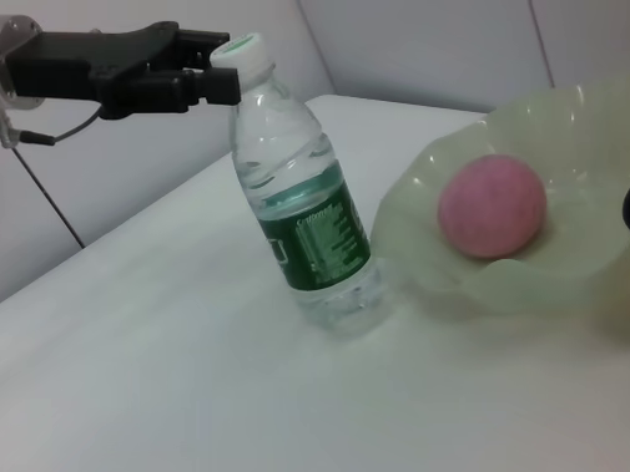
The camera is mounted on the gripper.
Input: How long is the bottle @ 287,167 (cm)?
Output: ~19.5 cm
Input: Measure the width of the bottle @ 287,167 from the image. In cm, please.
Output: ~5.8 cm
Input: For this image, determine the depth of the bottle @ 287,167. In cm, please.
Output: ~43.2 cm
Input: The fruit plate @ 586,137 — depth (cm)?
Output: ~50.8 cm
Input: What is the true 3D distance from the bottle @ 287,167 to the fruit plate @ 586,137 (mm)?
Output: ~217 mm
